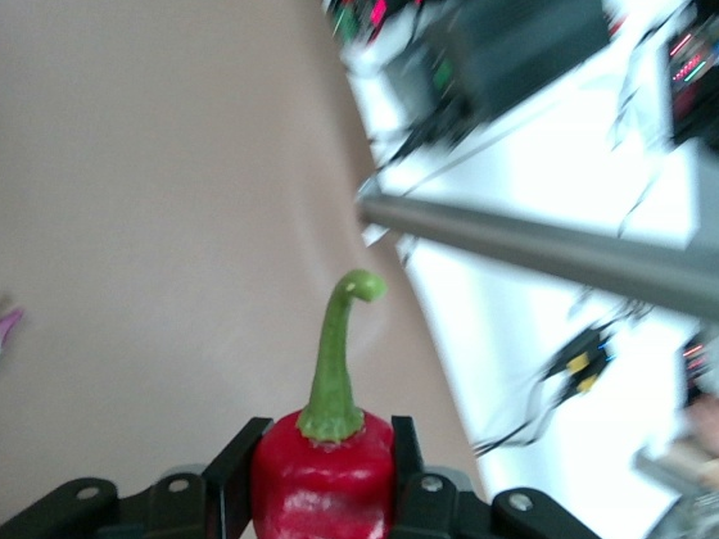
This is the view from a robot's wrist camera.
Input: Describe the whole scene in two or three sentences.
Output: A black gripper holds a shiny red pepper with a curved green stem above a plain beige surface. To the right, a grey metal bar crosses in front of a bright white area with dark electronic equipment and loose cables. The background is blurry, with a few small coloured lights glowing on the devices.
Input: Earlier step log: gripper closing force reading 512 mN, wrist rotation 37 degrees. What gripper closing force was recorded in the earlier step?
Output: The recorded gripper closing force was 512 mN.
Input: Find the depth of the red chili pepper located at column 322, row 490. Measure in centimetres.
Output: 12.1 centimeters
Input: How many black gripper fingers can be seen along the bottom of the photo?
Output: Two fingers
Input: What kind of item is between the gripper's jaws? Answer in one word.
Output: Pepper
